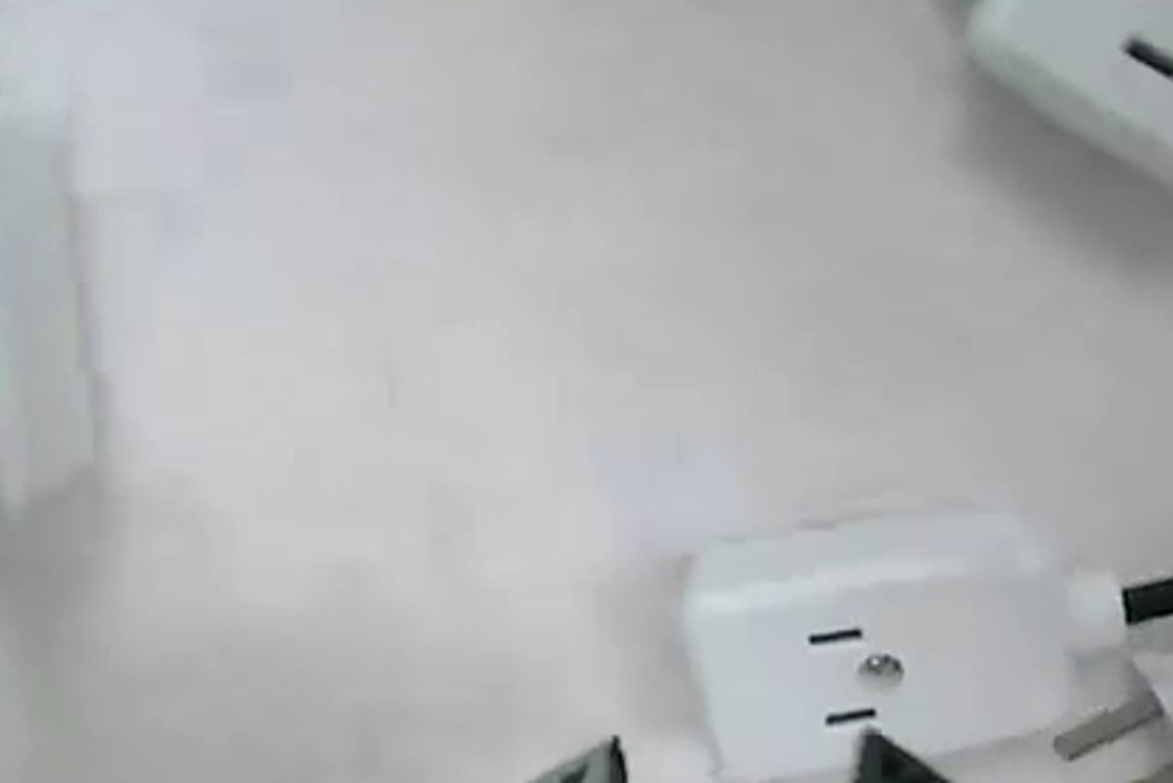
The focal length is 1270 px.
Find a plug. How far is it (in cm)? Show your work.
Location: (936, 631)
Edges: (693, 668), (1121, 605)
Size in pixels = √((1121 − 693)² + (668 − 605)²) = 433 px
Actual size ≈ 6.0 cm
Distance = focal length × actual size ÷ size in pixels = 1270 × 6.0 ÷ 433 = 17.6 cm
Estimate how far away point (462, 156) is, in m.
0.164
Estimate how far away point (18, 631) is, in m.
0.193
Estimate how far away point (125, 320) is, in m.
0.174
